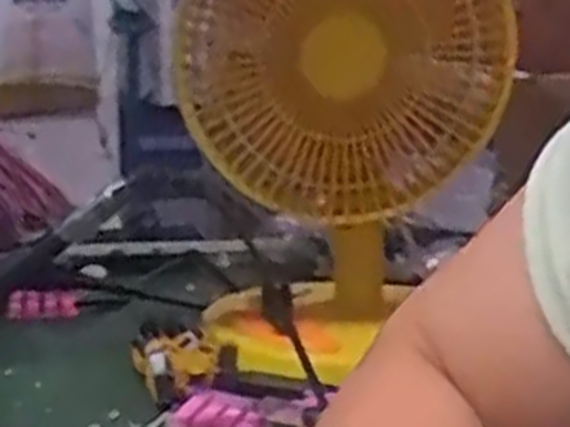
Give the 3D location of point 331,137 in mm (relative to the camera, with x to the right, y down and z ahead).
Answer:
(30, -49, 734)

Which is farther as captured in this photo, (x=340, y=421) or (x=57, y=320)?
(x=57, y=320)

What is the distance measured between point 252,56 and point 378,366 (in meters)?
0.401

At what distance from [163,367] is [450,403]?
0.378 metres

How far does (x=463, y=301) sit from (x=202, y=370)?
1.223 feet

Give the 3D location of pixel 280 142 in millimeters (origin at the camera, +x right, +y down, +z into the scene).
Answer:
(-3, -46, 733)

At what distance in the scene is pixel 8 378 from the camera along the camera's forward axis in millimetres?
765

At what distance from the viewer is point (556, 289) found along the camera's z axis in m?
0.318

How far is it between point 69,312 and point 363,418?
1.985 ft

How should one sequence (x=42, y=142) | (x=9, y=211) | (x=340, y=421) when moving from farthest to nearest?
(x=42, y=142), (x=9, y=211), (x=340, y=421)

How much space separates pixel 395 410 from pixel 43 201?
82.3 centimetres

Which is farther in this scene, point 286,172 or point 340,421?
point 286,172

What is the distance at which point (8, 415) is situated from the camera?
710 mm

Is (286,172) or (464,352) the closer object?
(464,352)

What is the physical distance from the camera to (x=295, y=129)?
733mm

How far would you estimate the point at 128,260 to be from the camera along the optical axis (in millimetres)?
1028

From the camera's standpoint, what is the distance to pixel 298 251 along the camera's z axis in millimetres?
1043

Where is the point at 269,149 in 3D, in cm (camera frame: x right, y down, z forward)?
(-1.0, -4.1, 73.1)

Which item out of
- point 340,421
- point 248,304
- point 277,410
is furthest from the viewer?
point 248,304

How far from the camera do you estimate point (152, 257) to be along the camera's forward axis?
1.044 m

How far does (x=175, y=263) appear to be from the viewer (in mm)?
1031

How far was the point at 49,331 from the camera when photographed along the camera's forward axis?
2.831 ft

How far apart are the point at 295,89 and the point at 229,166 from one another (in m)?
0.066
